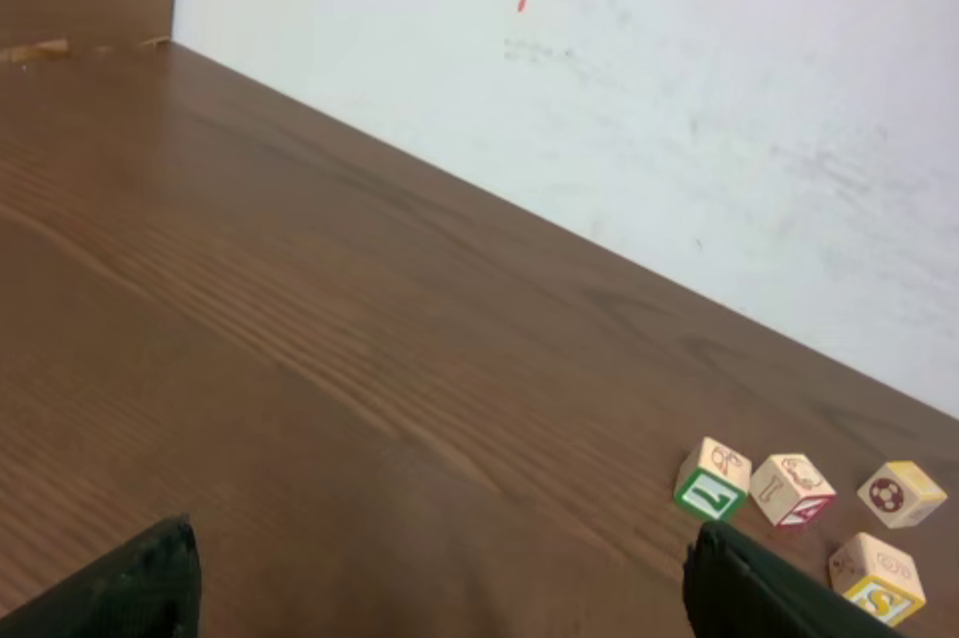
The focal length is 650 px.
1. Hooking the green-edged block at column 712, row 481 and towing it leftward across the picture would take it which way, away from the centre or toward the centre?
toward the centre
2. Someone sees this photo directly on a screen. Which half, left or right, should they look at to find the green-edged block at column 712, row 481?
right
